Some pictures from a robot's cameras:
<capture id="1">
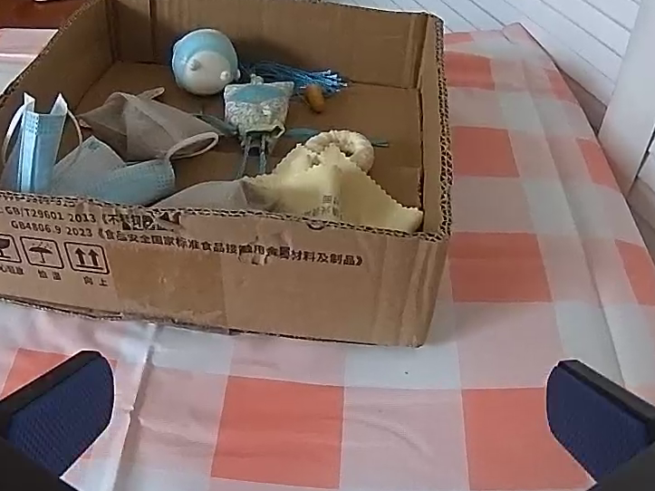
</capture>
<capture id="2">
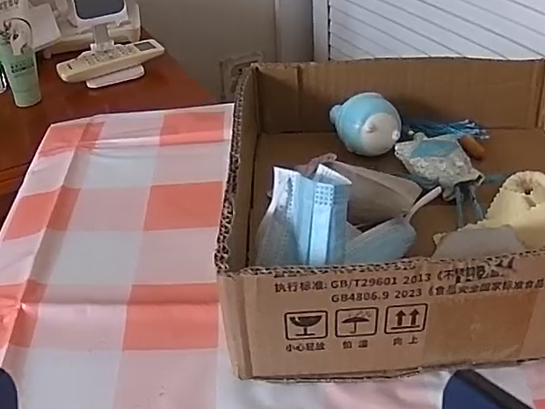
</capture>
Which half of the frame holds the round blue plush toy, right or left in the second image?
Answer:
right
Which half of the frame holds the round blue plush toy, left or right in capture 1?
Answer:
left
